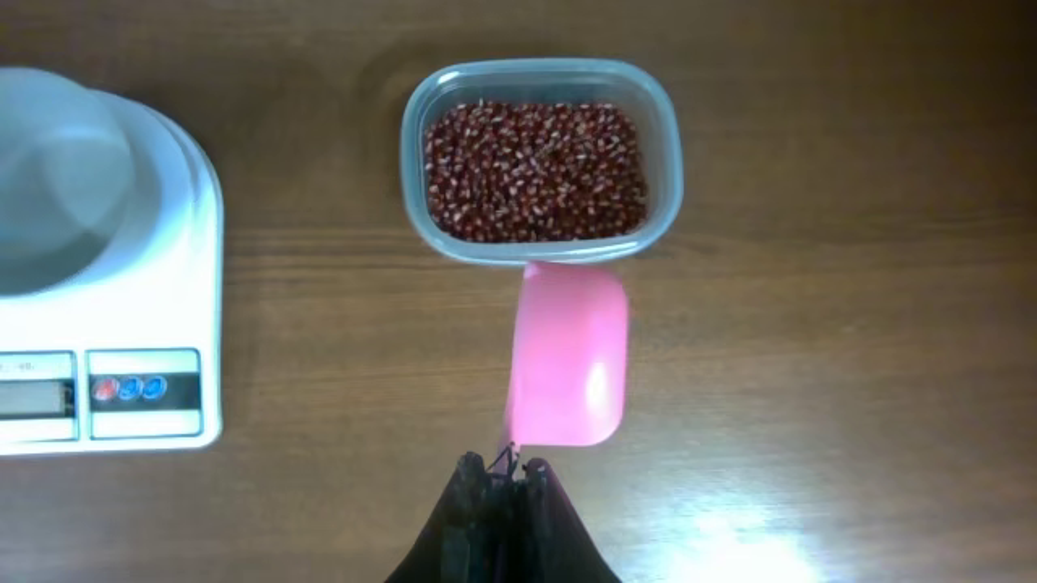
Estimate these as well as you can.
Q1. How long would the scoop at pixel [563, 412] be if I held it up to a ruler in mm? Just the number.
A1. 38

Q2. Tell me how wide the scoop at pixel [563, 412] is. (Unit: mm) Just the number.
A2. 23

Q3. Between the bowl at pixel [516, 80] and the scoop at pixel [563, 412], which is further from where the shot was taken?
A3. bowl

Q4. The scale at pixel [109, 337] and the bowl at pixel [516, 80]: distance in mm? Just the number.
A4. 294

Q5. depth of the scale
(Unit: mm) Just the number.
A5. 320

